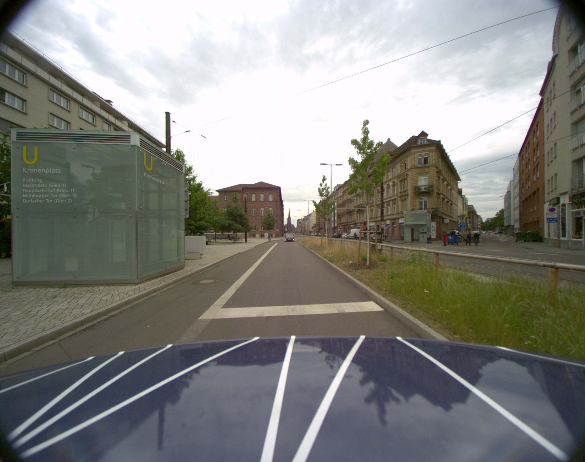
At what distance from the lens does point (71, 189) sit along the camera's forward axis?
5.72 meters

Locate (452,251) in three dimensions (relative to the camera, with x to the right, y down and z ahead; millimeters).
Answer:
(12780, 1458, 16573)

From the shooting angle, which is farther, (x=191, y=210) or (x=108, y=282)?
(x=191, y=210)

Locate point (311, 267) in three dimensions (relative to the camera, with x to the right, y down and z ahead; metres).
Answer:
(0.84, 1.60, 9.54)

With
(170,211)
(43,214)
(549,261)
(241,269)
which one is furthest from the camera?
(549,261)

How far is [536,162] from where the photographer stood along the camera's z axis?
93.1ft

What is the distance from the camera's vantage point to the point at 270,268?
9671 millimetres

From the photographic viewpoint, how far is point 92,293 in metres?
5.73

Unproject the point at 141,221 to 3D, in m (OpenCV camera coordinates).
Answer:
(-4.55, -0.35, 6.14)

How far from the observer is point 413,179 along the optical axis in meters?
33.5

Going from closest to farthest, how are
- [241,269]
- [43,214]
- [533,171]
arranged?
[43,214] → [241,269] → [533,171]

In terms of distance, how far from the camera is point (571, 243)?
1669 centimetres

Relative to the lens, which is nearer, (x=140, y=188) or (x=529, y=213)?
(x=140, y=188)

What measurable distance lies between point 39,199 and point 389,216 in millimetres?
44476

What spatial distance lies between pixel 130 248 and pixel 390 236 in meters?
40.4

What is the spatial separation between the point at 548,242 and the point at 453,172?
31501 mm

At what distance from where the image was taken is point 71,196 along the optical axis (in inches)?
225

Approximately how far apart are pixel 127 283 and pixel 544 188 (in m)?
37.9

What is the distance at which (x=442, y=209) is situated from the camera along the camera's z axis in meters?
37.6

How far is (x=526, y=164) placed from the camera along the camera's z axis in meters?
36.6

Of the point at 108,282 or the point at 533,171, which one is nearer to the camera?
the point at 108,282

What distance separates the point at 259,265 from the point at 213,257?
474cm

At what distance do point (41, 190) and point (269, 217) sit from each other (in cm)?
4829
